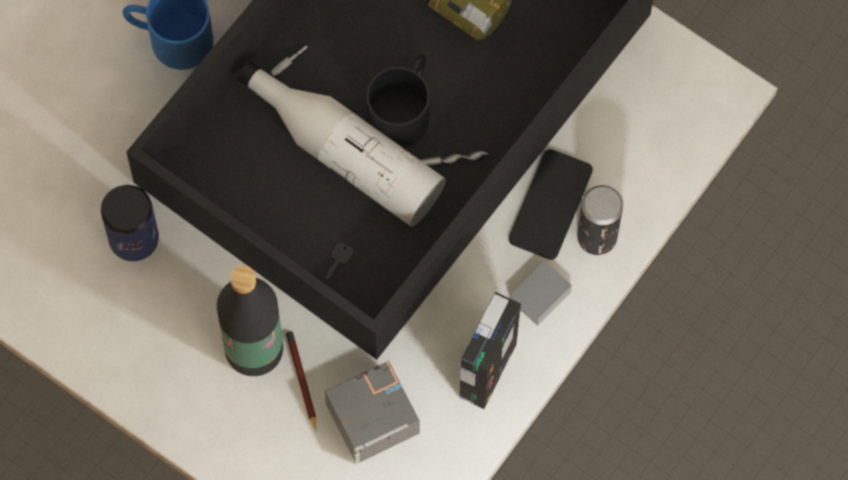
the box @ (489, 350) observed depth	4.1 m.
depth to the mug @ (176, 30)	4.4 m.
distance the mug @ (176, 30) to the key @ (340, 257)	0.4 m.
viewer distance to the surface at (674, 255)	5.0 m.
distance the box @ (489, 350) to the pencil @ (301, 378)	0.3 m.
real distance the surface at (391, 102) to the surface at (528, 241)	0.3 m.
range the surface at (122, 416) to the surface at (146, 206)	0.3 m.
